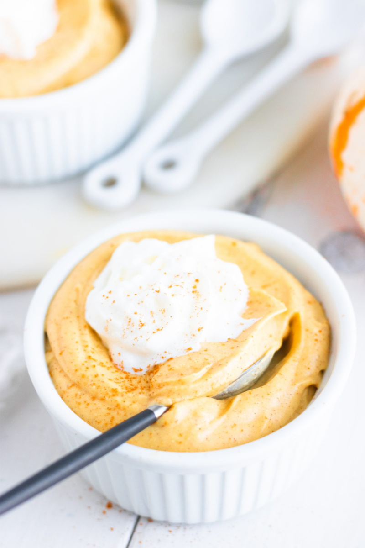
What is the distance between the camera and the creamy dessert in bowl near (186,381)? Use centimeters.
It's roughly 24.9 centimeters from the lens.
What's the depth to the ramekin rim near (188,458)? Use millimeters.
237 millimeters, roughly.
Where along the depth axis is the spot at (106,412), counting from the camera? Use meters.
It's 0.249 meters away.
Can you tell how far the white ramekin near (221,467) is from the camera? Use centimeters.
I'd say 23.8 centimeters.
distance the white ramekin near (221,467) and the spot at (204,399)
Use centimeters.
About 2.0 centimeters, straight-line.
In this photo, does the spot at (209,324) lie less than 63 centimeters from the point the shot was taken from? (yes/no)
Yes.
